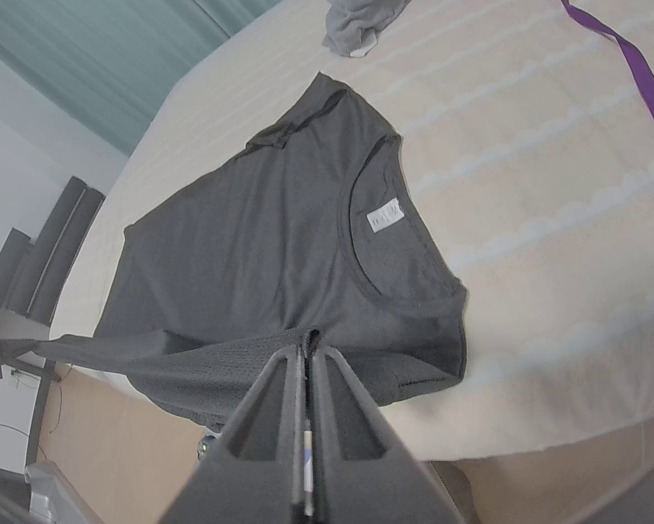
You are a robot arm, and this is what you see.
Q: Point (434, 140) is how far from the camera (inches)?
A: 9.8 inches
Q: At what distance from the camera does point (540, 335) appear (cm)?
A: 15.6 centimeters
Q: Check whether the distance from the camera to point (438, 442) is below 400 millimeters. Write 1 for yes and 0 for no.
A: 1
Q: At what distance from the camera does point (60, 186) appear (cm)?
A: 168.7 centimeters
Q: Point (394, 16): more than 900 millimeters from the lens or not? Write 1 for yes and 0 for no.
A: 0
